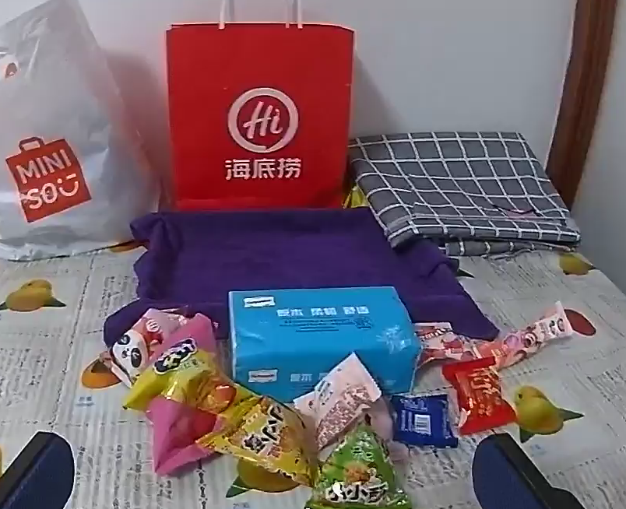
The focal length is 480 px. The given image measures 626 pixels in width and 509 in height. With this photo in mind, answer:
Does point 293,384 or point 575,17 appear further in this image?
point 575,17

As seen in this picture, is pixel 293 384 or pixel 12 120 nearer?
pixel 293 384

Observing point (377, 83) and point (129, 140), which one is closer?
point (129, 140)

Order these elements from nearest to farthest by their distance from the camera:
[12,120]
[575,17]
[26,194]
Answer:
[12,120] → [26,194] → [575,17]

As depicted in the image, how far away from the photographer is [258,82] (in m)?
0.542

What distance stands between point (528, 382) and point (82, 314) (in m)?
0.460

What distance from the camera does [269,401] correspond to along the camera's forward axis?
30.2 centimetres

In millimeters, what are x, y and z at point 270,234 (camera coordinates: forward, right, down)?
(614, -54, -26)

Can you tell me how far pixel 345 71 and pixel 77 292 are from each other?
41.0 cm

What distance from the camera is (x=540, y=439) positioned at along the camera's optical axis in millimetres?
359

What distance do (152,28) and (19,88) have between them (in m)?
0.220

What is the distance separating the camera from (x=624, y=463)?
33.2cm

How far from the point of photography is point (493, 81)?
73.1 cm

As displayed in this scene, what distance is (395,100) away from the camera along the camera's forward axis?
71.5 cm

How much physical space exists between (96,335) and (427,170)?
20.37 inches

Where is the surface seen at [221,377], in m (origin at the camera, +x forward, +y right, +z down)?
(0.340, -0.067, 0.090)

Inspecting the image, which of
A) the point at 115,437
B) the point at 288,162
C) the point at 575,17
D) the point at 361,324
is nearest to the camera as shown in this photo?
the point at 115,437

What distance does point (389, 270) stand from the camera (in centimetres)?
57.1

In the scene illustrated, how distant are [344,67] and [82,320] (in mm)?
421

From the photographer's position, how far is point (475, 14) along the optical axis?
2.174 ft

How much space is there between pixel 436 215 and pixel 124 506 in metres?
0.492

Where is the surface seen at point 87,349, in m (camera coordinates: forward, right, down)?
(0.415, -0.214, 0.088)

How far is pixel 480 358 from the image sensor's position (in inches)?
17.75
